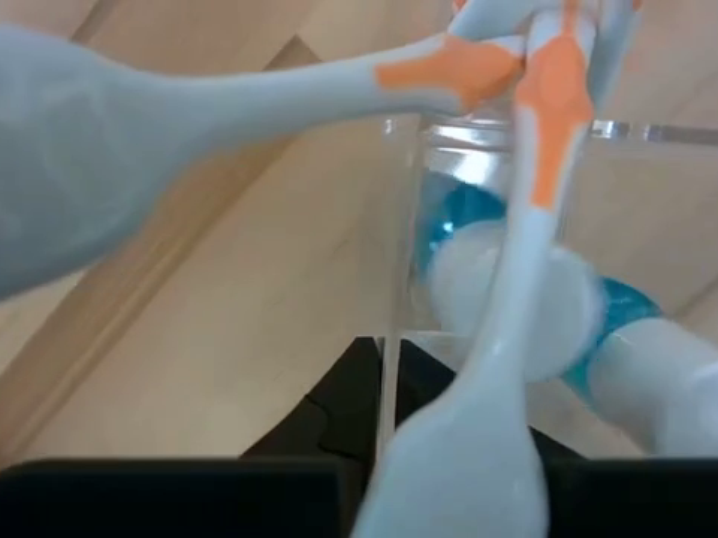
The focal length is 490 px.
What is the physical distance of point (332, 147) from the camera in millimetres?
156

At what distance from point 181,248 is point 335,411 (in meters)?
0.110

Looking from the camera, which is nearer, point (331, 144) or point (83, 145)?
point (83, 145)

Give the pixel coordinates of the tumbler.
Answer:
(386,390)

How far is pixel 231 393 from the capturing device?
176mm

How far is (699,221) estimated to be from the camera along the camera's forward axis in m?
0.169

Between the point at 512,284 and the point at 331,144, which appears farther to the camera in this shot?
the point at 331,144

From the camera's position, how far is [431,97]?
80mm

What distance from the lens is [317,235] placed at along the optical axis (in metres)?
0.163

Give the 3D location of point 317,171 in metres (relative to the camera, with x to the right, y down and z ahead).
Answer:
(-0.014, -0.032, 0.157)

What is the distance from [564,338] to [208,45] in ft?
0.431

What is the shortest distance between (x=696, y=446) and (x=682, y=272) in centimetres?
11.8

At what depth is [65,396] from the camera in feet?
0.567

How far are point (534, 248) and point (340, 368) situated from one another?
1.56 inches

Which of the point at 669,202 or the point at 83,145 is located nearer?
the point at 83,145

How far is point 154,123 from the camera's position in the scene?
68 millimetres

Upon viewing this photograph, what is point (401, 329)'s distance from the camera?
0.560 feet

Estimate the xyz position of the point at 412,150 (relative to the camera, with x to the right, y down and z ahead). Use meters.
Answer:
(0.017, -0.038, 0.157)
